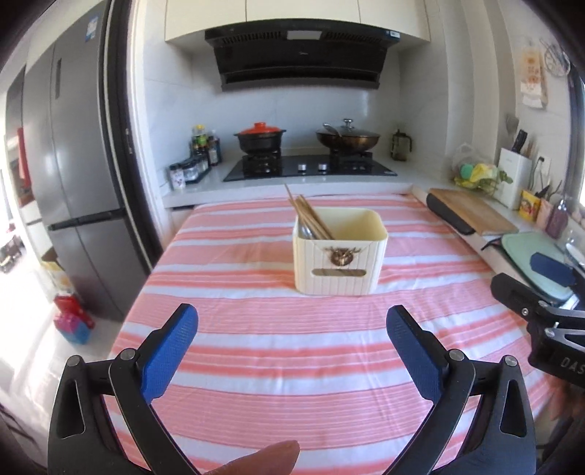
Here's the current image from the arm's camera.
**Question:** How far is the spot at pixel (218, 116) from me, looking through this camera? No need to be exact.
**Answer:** Roughly 114 cm.

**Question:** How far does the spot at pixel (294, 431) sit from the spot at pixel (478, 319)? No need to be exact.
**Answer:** 39 cm or so.

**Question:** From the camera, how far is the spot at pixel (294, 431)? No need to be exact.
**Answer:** That's 21 cm.

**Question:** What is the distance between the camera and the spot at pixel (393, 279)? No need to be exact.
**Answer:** Around 44 cm.

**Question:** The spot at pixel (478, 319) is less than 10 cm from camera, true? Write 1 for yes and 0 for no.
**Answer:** 0

